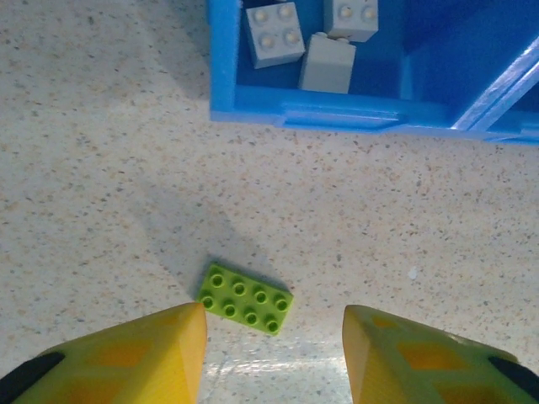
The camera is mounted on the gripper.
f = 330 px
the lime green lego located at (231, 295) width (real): 3 centimeters
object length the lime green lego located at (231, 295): 6 centimeters
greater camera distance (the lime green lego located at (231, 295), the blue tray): the lime green lego
